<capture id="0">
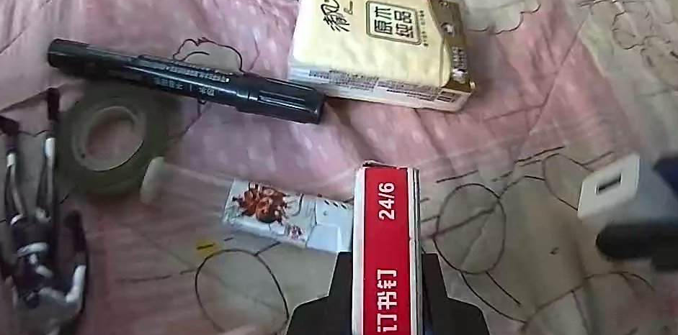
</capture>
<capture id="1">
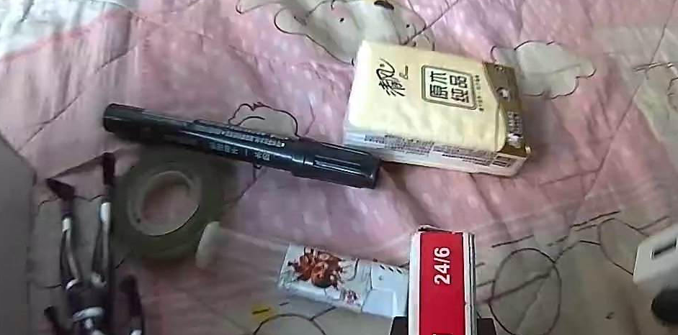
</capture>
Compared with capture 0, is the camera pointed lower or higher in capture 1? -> Higher.
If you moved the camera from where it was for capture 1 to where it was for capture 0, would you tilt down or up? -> Down.
